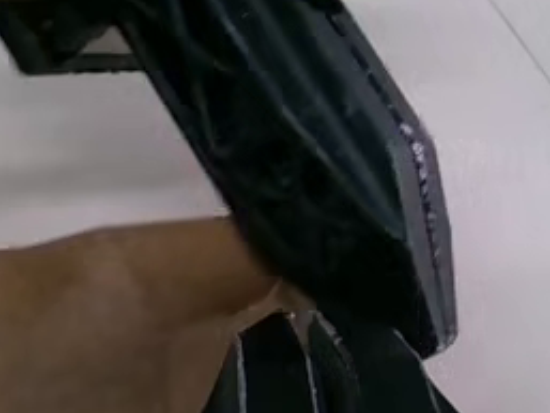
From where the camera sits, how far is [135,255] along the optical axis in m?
0.110

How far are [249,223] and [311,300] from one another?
0.014 metres

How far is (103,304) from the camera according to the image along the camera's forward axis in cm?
10.8

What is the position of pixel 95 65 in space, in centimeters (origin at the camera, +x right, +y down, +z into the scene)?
(-2.8, -2.2, 13.2)

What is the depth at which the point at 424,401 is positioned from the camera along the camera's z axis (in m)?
0.076

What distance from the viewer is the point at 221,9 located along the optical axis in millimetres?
113

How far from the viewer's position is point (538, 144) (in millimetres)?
283

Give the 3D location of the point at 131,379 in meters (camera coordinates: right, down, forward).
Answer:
(-0.018, 0.022, 0.105)

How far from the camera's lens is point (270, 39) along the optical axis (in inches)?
4.43

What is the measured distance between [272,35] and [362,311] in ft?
0.125

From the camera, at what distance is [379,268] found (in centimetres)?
10.8

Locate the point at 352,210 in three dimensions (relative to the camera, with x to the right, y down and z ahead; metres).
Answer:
(0.009, 0.001, 0.107)

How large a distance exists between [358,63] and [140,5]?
0.031 m

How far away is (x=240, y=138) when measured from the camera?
0.375ft

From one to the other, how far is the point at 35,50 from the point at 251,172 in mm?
38

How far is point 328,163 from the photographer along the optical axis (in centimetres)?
10.7
